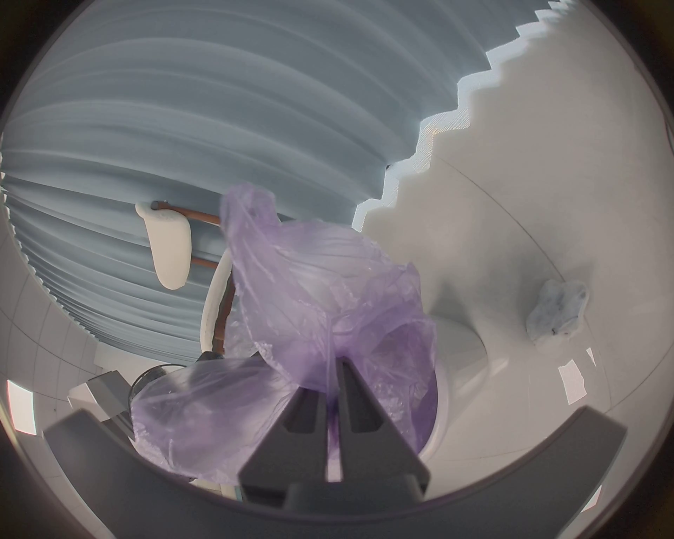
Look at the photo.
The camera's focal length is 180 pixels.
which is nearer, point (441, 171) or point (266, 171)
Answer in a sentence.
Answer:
In this photo, of point (441, 171) and point (266, 171), the one closer to the camera is point (441, 171).
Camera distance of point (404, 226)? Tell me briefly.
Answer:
The photo places point (404, 226) at a depth of 495 millimetres.
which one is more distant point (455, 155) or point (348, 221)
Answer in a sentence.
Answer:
Comparing point (455, 155) with point (348, 221), the object at greater depth is point (348, 221).
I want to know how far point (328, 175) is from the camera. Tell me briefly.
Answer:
Point (328, 175) lies at roughly 522 millimetres from the camera.
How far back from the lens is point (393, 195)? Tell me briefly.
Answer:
From the lens, point (393, 195) is about 556 millimetres away.
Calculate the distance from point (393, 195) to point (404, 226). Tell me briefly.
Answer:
The Euclidean distance from point (393, 195) to point (404, 226) measures 133 millimetres.
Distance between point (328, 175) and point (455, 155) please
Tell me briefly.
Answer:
From point (328, 175) to point (455, 155) it is 367 millimetres.
